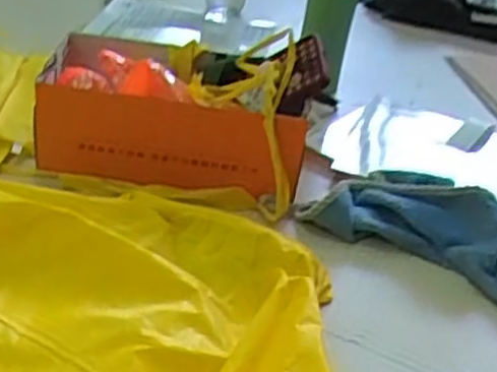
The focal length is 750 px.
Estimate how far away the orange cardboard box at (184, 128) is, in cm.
84.8
